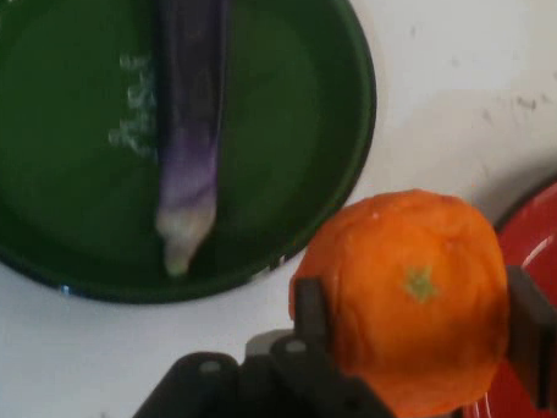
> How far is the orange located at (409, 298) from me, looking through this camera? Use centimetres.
It's about 16.5 cm away.
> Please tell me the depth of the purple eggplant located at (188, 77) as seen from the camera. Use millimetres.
Looks like 356 mm.
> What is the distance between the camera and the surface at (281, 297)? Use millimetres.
The surface at (281, 297) sits about 371 mm away.
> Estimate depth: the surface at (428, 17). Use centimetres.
Looks like 42.6 cm.
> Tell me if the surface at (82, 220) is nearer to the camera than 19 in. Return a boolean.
True
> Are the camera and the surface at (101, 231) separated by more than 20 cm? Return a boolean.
True
